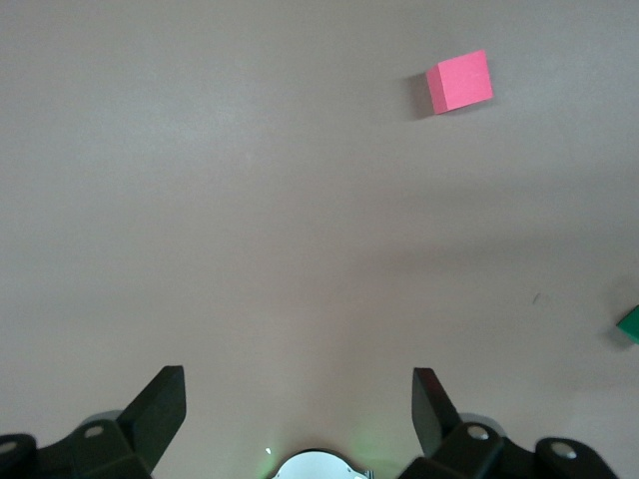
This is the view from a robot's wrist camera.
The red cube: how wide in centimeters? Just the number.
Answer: 7.6
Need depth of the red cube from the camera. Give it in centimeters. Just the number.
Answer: 48.2
